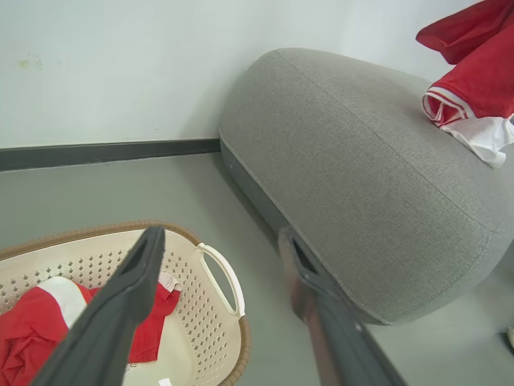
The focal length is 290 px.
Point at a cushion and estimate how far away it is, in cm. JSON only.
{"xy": [372, 166], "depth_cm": 42.9}
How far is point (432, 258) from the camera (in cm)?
39.4
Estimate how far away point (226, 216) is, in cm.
66.1
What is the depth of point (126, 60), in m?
0.487
